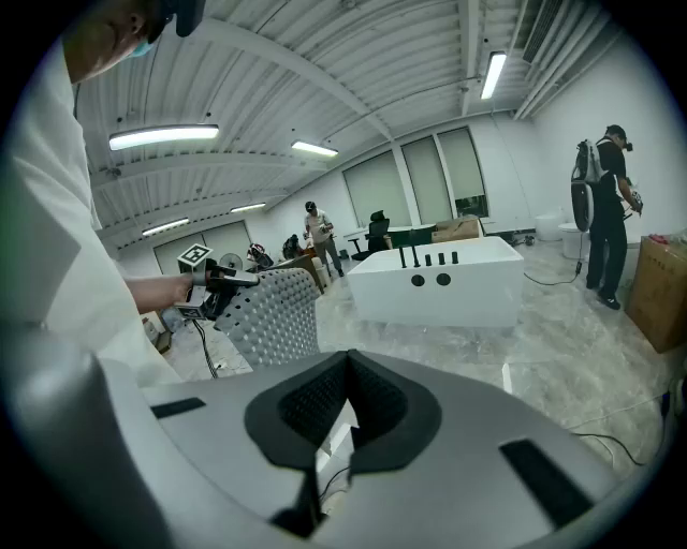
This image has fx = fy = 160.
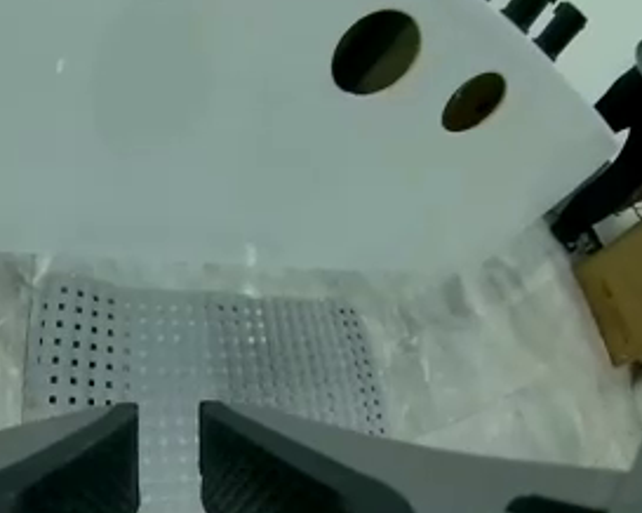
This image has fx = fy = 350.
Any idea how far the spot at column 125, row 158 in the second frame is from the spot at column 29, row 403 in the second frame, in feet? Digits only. 1.2
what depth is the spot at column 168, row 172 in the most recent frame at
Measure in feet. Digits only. 1.4
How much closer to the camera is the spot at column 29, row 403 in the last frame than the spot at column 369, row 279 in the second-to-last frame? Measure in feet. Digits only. 3.8
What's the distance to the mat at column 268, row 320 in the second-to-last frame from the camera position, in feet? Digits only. 1.1
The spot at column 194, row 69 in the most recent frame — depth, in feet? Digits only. 1.0
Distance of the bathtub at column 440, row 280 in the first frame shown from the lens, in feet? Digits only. 3.8
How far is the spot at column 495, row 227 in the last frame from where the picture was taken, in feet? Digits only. 3.0
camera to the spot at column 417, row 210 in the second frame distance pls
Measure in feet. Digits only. 2.4
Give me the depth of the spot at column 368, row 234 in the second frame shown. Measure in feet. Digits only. 2.4
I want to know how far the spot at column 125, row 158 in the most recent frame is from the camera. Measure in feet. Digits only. 1.2
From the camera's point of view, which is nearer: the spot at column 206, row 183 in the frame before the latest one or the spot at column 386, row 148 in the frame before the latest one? spot at column 206, row 183 in the frame before the latest one
